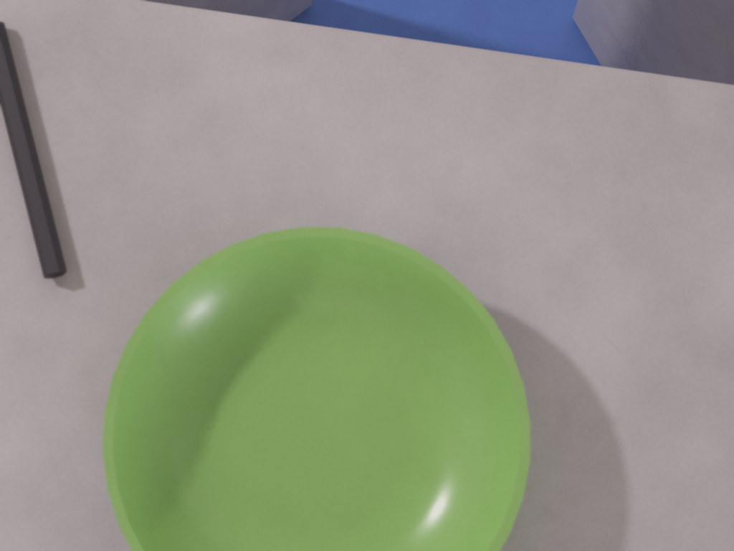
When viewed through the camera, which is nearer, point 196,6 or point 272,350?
point 272,350

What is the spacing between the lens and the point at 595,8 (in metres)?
1.010

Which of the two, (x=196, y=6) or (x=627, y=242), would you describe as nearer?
(x=627, y=242)

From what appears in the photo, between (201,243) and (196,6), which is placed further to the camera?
(196,6)

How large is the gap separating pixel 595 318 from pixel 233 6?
20.45 inches

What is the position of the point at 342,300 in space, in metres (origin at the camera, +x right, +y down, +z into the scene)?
(-0.007, 0.007, 0.507)

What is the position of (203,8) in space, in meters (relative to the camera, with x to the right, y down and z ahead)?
(-0.092, -0.151, 0.950)

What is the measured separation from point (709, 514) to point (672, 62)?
459mm

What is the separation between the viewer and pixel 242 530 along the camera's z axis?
50.1 cm

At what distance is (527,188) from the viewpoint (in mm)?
520

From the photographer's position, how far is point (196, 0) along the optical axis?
0.932 m

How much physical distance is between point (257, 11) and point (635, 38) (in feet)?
0.750

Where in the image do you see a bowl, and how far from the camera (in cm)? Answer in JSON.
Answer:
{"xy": [317, 405], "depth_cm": 50.7}

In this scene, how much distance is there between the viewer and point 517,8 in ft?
3.530

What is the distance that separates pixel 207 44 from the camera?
1.736 ft

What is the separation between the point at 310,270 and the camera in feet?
1.649

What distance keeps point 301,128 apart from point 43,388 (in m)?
0.113

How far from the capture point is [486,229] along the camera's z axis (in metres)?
0.518
